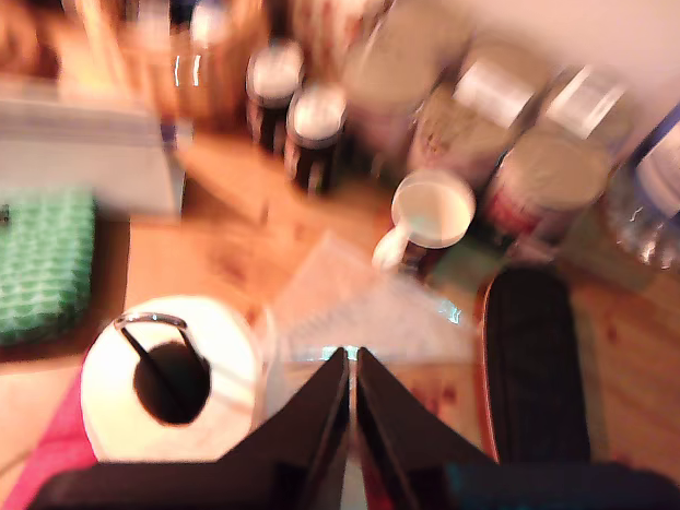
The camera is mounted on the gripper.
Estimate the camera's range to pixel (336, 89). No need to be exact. 547 mm
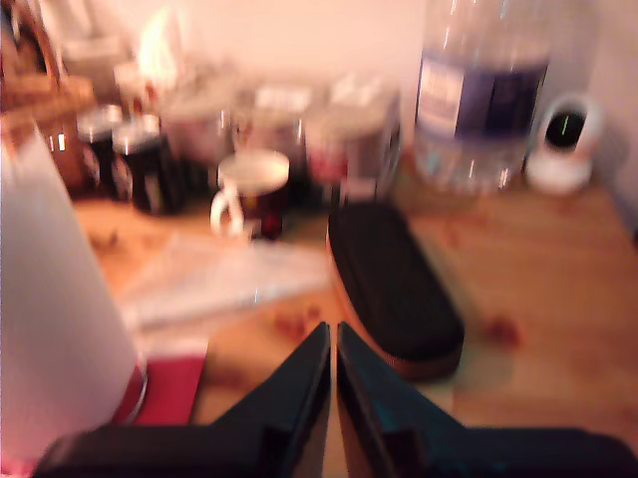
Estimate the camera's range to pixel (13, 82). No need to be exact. 709 mm
